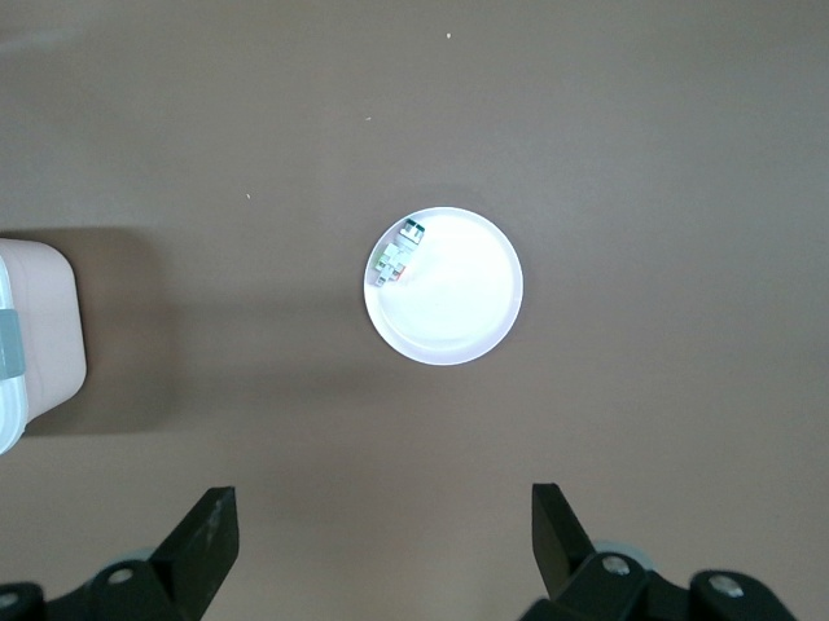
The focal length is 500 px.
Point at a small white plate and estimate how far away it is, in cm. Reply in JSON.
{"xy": [450, 309], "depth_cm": 60.0}
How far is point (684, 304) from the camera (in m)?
0.595
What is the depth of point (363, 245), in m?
0.595
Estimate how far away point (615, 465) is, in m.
0.623
